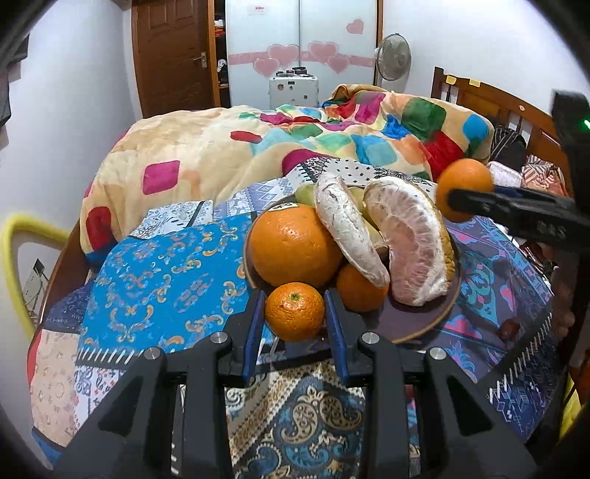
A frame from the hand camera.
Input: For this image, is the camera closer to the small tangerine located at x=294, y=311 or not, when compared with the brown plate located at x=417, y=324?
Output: Yes.
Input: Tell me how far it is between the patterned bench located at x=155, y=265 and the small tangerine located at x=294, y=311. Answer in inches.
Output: 7
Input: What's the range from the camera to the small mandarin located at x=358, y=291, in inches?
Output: 5
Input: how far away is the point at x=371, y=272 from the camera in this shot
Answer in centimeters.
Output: 12
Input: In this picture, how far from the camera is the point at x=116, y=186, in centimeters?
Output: 41
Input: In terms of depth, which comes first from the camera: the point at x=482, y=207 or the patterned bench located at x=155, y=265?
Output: point at x=482, y=207
